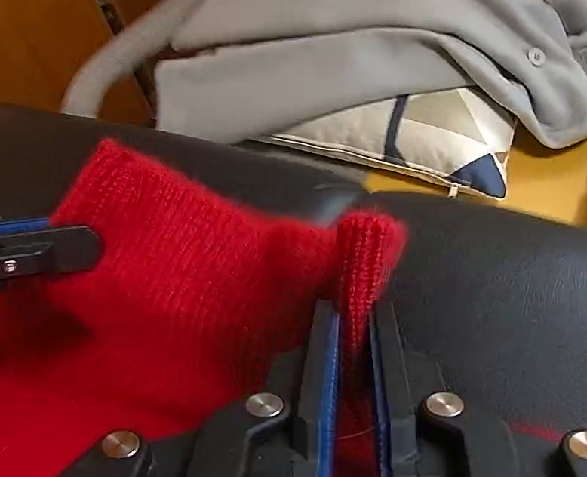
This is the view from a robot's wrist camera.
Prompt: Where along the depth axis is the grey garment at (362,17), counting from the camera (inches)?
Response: around 19 in

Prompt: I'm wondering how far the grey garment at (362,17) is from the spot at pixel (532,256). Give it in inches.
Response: around 15 in

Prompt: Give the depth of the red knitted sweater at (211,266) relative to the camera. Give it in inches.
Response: around 7 in

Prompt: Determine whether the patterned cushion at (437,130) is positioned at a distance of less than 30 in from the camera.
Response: yes

